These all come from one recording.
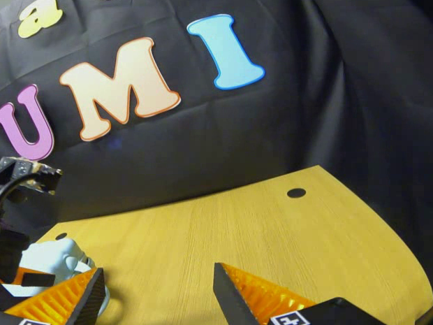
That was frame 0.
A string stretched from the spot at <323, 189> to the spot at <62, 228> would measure 40.4 inches.
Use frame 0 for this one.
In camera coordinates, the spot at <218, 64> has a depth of 26.4 inches.
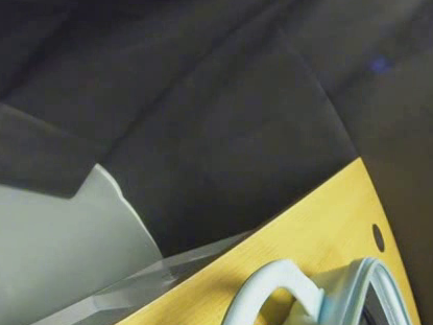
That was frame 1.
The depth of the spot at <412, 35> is 20.1 inches.
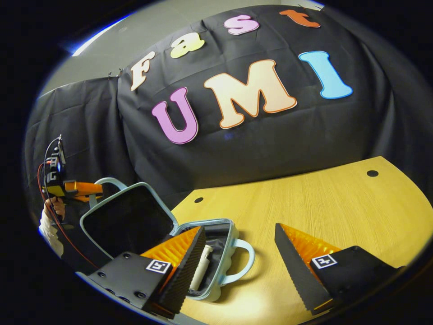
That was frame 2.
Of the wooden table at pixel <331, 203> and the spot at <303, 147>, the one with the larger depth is the spot at <303, 147>.
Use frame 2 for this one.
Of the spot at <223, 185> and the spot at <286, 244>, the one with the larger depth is the spot at <223, 185>.
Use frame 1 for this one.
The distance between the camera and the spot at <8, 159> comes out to 26.3 inches.
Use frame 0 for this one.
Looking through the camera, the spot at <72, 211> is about 30.3 inches away.
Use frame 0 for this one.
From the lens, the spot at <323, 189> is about 24.5 inches away.
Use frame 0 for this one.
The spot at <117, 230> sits 26.6 inches from the camera.
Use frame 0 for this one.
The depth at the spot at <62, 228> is 30.0 inches.
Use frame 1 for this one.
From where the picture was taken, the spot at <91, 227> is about 34.7 inches away.
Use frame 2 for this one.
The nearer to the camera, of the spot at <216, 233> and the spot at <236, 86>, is the spot at <216, 233>.
